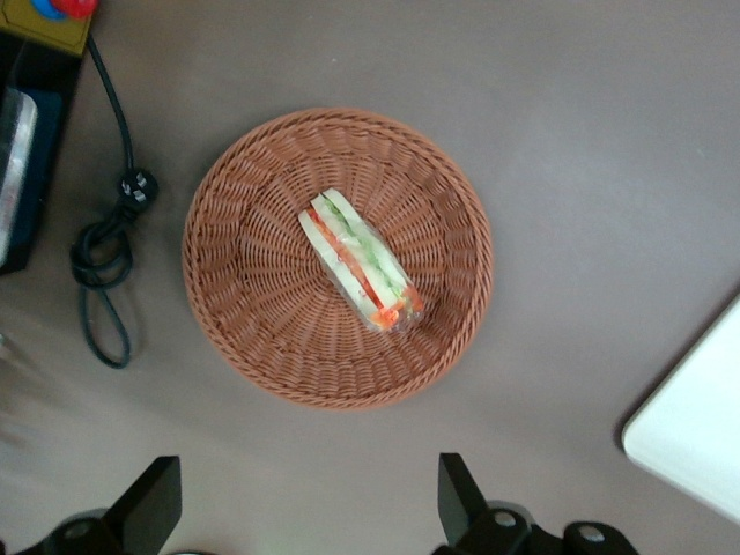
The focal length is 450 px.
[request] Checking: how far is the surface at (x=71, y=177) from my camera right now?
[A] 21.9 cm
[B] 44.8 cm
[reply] [B]
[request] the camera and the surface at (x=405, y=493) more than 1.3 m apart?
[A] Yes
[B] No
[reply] [B]
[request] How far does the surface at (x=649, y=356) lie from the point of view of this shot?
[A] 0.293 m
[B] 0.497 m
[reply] [B]
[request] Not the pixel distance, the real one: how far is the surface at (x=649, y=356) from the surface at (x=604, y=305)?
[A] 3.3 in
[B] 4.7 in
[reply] [A]
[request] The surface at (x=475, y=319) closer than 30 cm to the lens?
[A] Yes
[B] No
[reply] [B]
